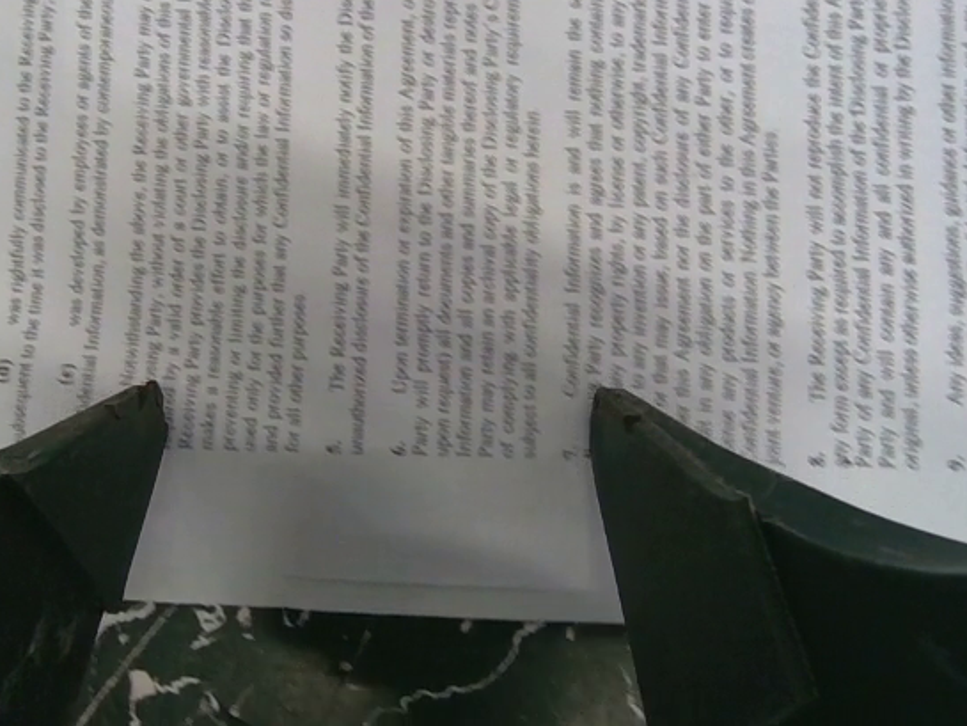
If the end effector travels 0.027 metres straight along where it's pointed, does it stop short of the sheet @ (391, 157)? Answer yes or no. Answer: Yes
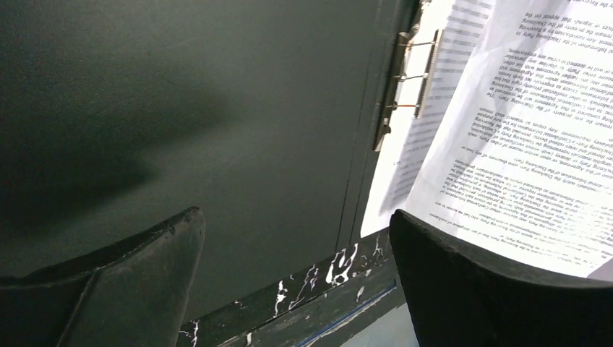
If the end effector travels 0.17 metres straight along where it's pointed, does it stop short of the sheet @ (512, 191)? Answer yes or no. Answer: No
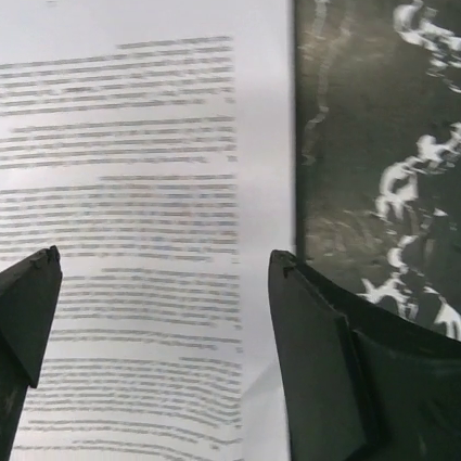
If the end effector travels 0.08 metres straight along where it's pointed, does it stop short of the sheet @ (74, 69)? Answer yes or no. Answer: Yes
